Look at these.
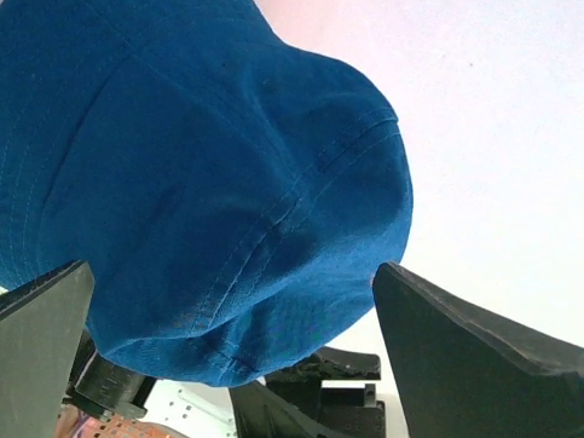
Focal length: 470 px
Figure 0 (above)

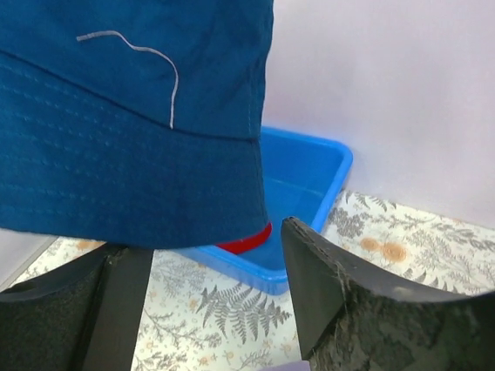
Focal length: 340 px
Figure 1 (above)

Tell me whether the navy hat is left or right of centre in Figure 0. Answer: Left.
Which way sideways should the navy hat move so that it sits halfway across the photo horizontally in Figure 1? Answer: Right.
